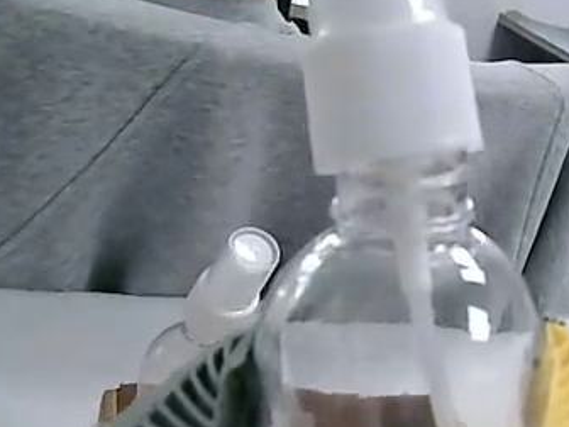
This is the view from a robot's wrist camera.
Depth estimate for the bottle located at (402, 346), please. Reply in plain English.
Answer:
Roughly 95mm.
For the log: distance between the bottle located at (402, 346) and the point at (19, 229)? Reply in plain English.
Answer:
About 431mm, straight-line.
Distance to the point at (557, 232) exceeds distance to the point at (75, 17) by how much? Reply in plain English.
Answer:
Roughly 154mm farther from the camera.
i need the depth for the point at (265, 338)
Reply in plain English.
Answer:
111mm or so.
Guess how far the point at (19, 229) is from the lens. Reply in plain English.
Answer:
489mm from the camera.
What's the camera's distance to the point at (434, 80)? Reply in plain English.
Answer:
Approximately 92mm.
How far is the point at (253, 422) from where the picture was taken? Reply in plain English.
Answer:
I'd estimate 111mm.
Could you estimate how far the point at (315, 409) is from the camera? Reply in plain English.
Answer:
It's 102mm away.
